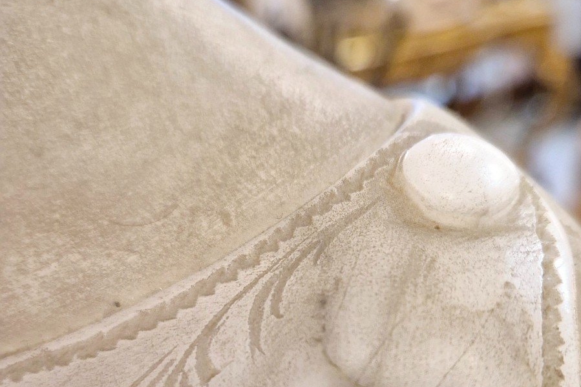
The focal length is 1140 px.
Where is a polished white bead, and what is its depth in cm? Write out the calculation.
Pixel: (460, 180)
Opposite edges: (401, 163), (516, 196)
Size in the image = sqrt((516 - 401)^2 + (196 - 163)^2) = 120 px
True size ≈ 1.4 cm
Distance = focal length * true size / size in the image = 1140 * 1.4 / 120 = 13.3 cm
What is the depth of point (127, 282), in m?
0.131
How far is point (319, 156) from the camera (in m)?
0.137
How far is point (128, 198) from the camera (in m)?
0.132
